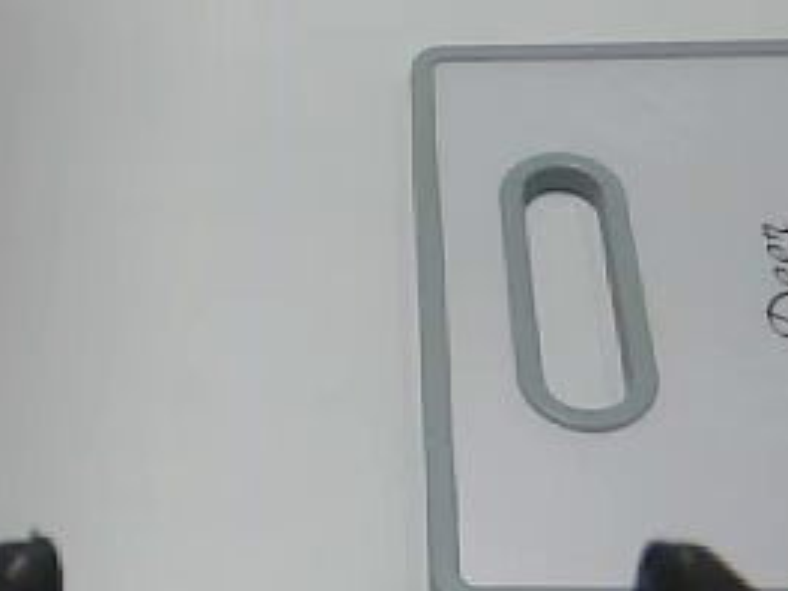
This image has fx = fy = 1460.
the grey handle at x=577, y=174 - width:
4cm
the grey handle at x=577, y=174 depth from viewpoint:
49cm
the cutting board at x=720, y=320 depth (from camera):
44cm
